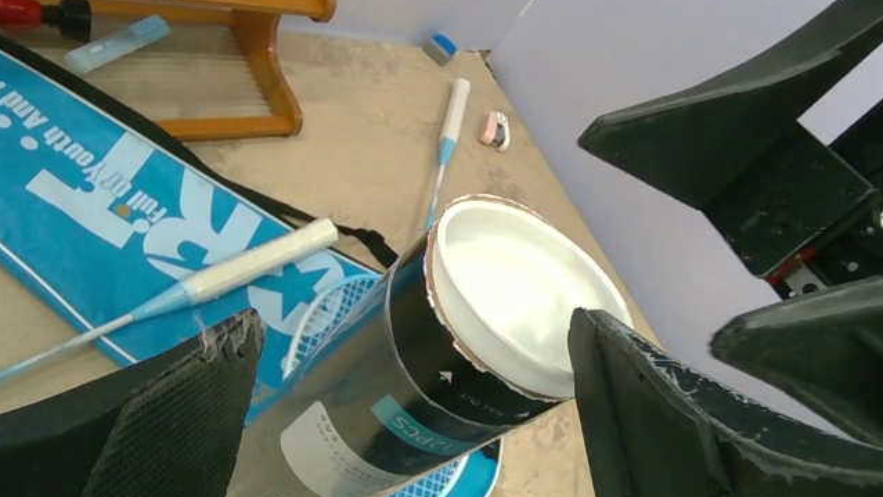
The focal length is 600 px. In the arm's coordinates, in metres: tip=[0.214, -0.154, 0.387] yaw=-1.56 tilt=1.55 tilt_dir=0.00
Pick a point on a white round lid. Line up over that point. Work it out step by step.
White round lid: pixel (516, 277)
Spot straight below the gripper: (387, 359)
Error right in the picture ≈ 0.026 m
Error up in the picture ≈ 0.023 m
Picture right, in the arm's axes = (cos(yaw), sin(yaw)) = (cos(-1.56), sin(-1.56)) = (0.011, -1.000)
Picture up, in the arm's axes = (-sin(yaw), cos(yaw)) = (1.000, 0.011)
Move = error right * picture right + error up * picture up = 0.026 * (0.011, -1.000) + 0.023 * (1.000, 0.011) = (0.023, -0.026) m
New position = tip + move = (0.214, -0.154) + (0.023, -0.026) = (0.237, -0.180) m
Distance to move = sqrt(0.023^2 + (-0.026)^2) = 0.035 m
Lined up to begin with (within 0.02 m)? 0.035 >= 0.02, so no
